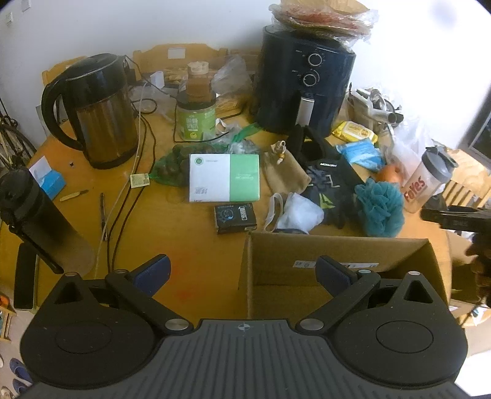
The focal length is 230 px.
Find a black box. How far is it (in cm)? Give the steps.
Location: (234, 218)
Edges: (215, 220), (255, 216)
Size in pixels = √((255 - 215)² + (220 - 216)²) = 40 px
Physical size ≈ 7.0 cm
Depth = focal length · physical size / size in pixels = 230 · 7.0 / 40 = 40.2 cm
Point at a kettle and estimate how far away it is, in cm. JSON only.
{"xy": [92, 87], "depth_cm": 32.4}
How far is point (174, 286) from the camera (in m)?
0.337
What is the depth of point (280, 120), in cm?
55.0
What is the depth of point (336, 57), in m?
0.400
